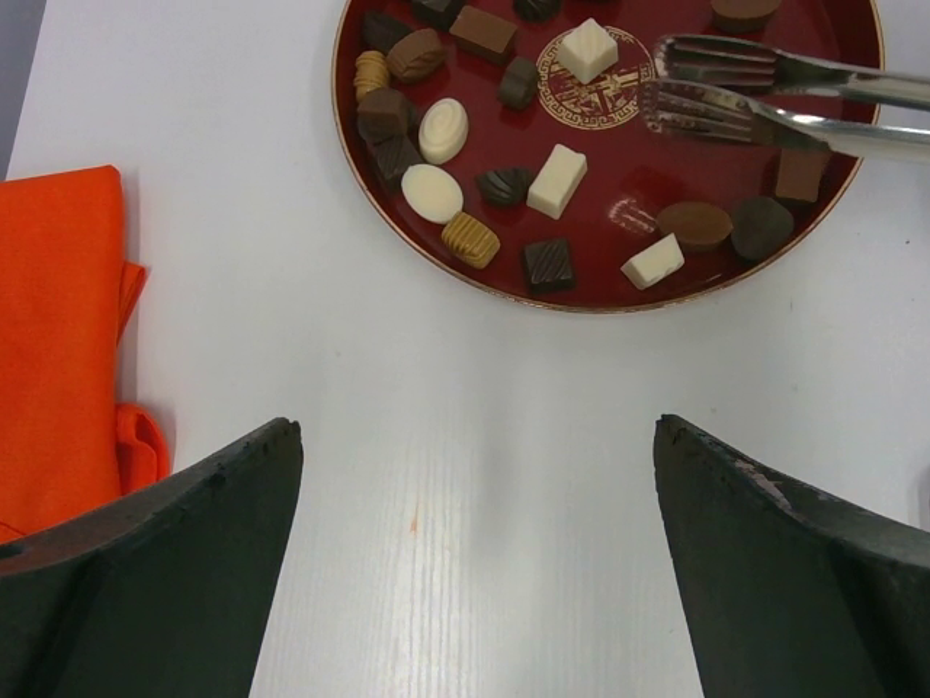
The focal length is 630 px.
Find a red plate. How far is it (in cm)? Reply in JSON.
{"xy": [651, 170], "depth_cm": 35.2}
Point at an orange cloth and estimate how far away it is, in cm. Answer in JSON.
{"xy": [0, 444], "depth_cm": 33.6}
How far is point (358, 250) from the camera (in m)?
0.362
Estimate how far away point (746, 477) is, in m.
0.102
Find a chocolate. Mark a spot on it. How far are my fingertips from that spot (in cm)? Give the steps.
Where the fingertips would meet: pixel (475, 429), depth ≈ 14.9 cm
Chocolate: pixel (762, 218), depth ≈ 32.2 cm
Ahead = object depth - fingertip depth = 32.2 - 14.9 = 17.3 cm
Right of the fingertips ≈ 14.5 cm
Down from the fingertips ≈ -8.6 cm
Straight-line distance = √(ahead² + right² + down²) = √(17.3² + 14.5² + (-8.6)²) = 24.2 cm
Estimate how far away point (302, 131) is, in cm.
38.3
